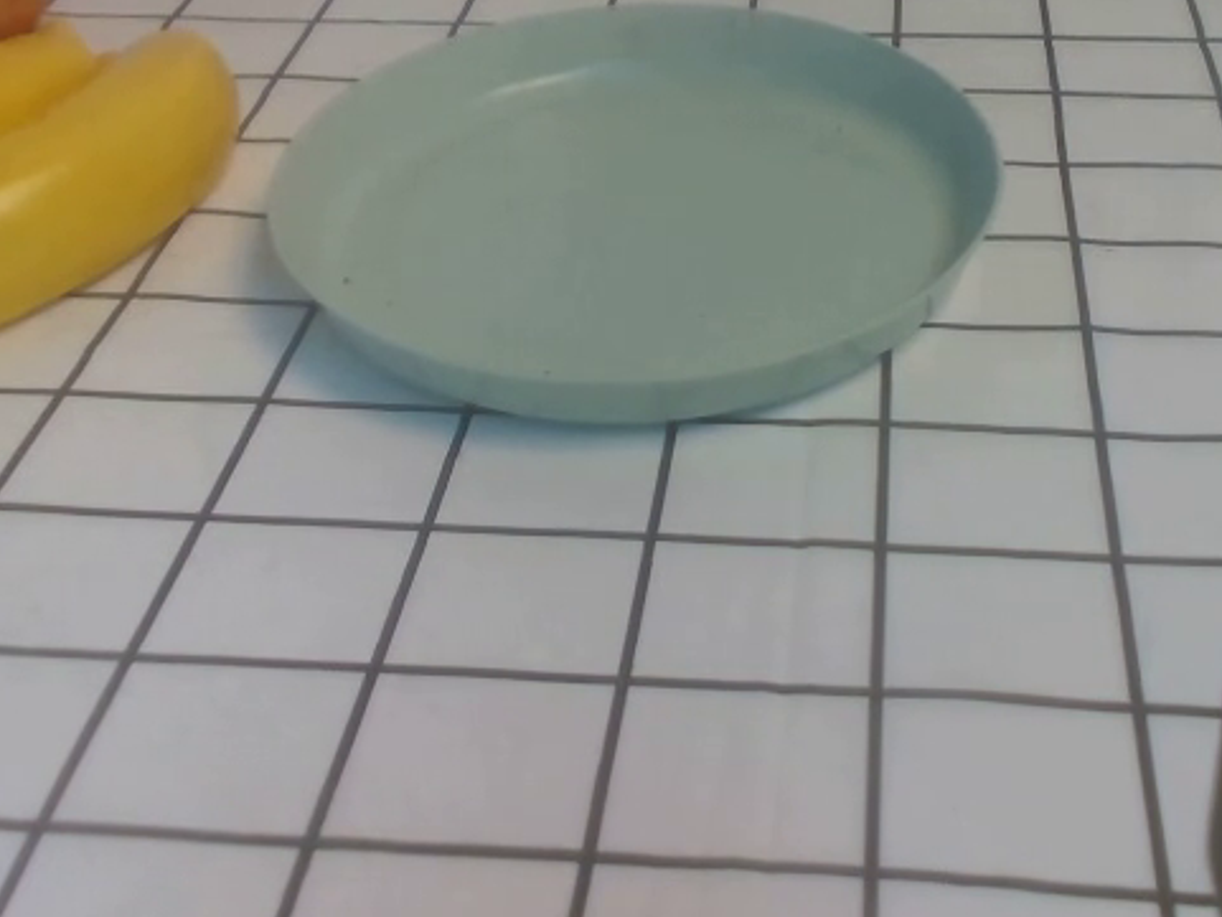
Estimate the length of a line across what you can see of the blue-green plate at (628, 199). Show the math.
Physical size ≈ 18.7 cm
Edge pixels: (268, 214), (992, 214)
Apparent size = 992 - 268 = 724 px
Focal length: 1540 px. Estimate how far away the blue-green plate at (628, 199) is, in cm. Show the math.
Distance from the camera = focal length · physical size / apparent size = 1540 · 18.7 / 724 = 39.8 cm
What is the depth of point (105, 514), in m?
0.341
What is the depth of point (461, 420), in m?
0.364
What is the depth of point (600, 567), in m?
0.326
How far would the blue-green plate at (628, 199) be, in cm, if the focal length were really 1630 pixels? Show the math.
Distance from the camera = focal length · physical size / apparent size = 1630 · 18.7 / 724 = 42.1 cm
